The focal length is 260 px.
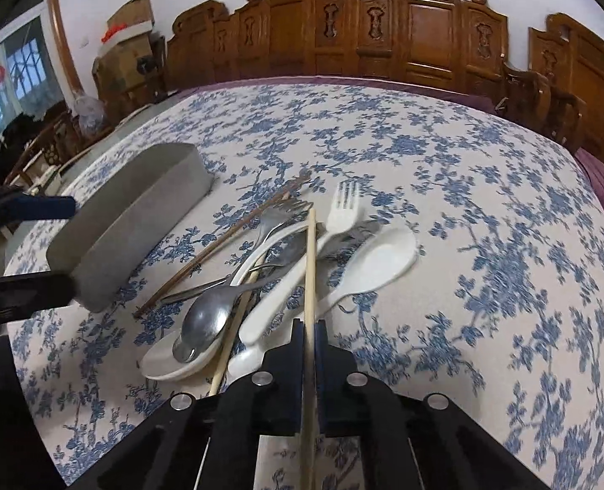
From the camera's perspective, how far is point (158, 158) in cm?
31.0

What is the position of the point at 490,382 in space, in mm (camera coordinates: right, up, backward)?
(121, -86, -116)

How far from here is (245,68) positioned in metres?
1.233

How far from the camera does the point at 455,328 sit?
146 millimetres

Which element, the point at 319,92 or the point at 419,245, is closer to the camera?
the point at 419,245

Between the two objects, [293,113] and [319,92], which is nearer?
[293,113]

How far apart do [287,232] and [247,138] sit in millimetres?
251

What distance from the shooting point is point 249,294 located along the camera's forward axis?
0.182 m

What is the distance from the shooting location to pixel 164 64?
1.422 m

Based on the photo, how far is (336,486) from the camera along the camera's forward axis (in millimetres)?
94

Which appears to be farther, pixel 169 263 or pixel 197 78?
pixel 197 78

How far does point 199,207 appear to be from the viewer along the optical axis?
26.9 cm

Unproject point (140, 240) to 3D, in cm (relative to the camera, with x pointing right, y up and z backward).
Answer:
(-15.8, 0.7, -21.9)

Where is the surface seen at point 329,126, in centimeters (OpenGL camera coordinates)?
(4.1, 18.1, -36.2)

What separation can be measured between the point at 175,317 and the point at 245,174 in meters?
0.184

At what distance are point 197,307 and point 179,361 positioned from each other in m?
0.040

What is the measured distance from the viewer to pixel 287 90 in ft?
1.776

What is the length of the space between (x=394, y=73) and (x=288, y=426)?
125.8 cm

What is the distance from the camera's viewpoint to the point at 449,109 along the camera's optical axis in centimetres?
40.1

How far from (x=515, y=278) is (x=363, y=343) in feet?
0.472

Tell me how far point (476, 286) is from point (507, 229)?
0.087 meters

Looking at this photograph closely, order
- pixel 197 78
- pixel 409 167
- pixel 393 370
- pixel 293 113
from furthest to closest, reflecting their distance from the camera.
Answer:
pixel 197 78, pixel 293 113, pixel 409 167, pixel 393 370

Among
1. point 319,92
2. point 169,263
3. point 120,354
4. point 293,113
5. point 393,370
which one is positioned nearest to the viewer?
point 393,370
